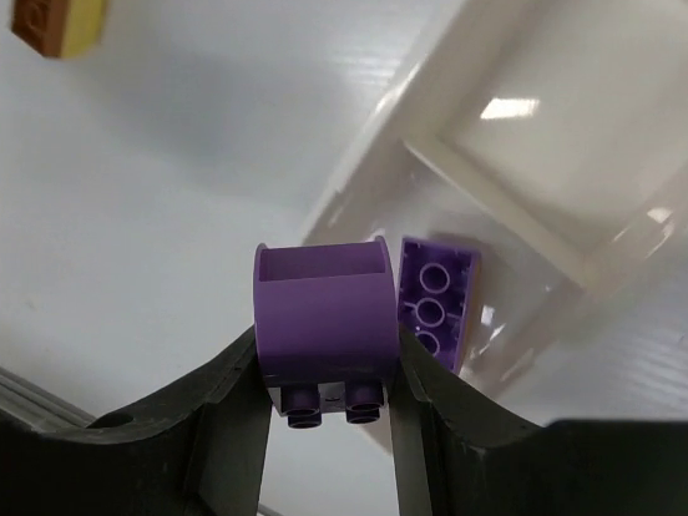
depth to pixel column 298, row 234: 260 millimeters
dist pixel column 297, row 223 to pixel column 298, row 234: 6 millimeters
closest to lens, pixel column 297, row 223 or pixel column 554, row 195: Pixel column 554, row 195
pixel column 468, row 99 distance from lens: 197 millimeters
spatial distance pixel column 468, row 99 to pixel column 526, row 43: 29 millimeters
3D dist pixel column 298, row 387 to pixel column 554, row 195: 133 millimeters
